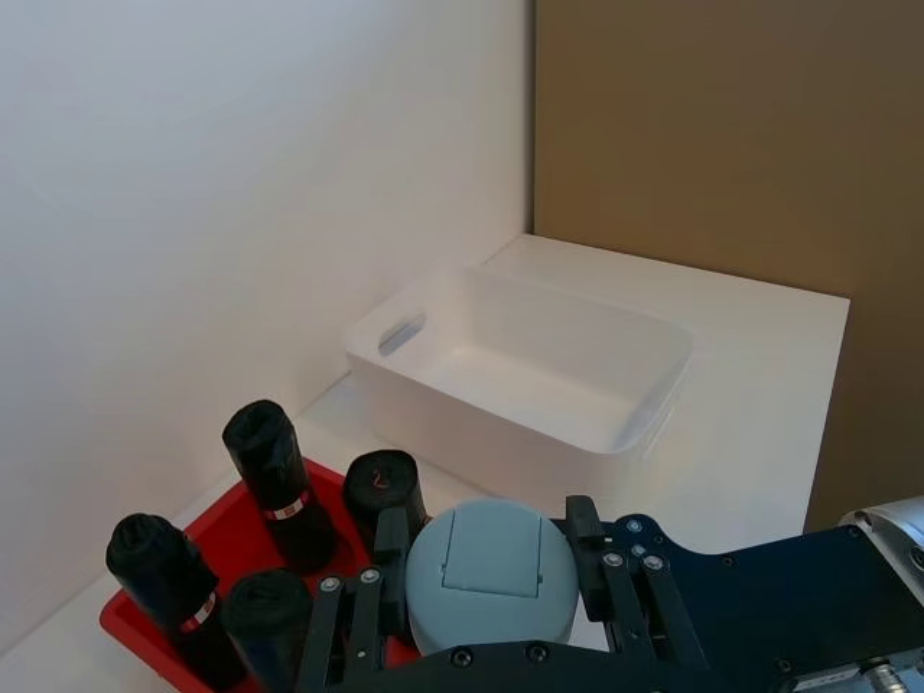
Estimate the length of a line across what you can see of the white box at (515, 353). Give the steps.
Actual span ≈ 21.8 cm
Edges: (470, 481), (540, 284)
Span in pixels = √((540 − 470)² + (481 − 284)²) = 209 px
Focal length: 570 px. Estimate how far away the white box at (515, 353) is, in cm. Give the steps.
Depth = focal length × actual span / span in pixels = 570 × 21.8 / 209 = 59.5 cm
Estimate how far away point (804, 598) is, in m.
0.190
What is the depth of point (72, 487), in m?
0.442
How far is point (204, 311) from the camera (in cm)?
50.2
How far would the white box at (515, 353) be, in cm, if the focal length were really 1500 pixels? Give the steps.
Depth = focal length × actual span / span in pixels = 1500 × 21.8 / 209 = 156.5 cm
